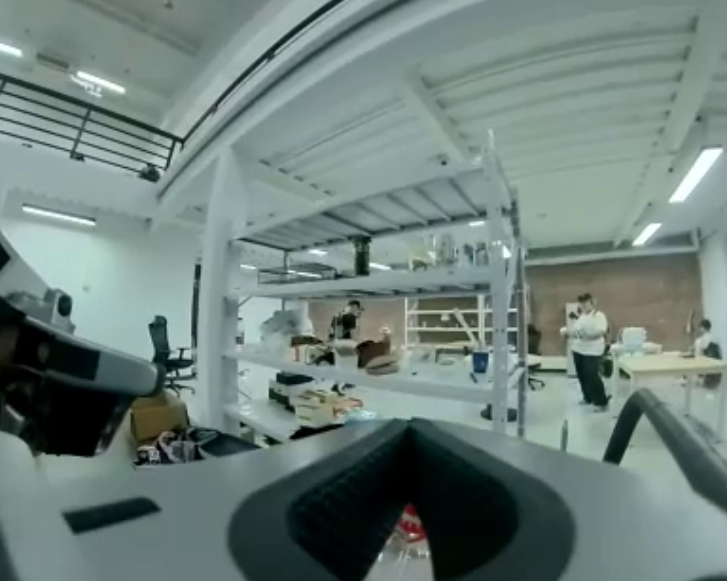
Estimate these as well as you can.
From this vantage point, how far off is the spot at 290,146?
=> Somewhere near 267.0 cm.
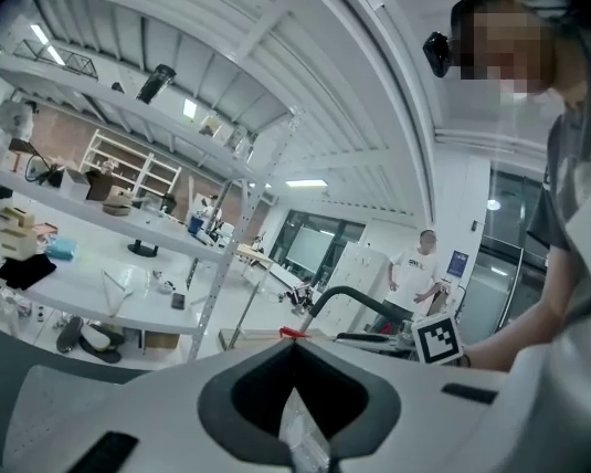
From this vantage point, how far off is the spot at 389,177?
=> Somewhere near 247.6 cm.
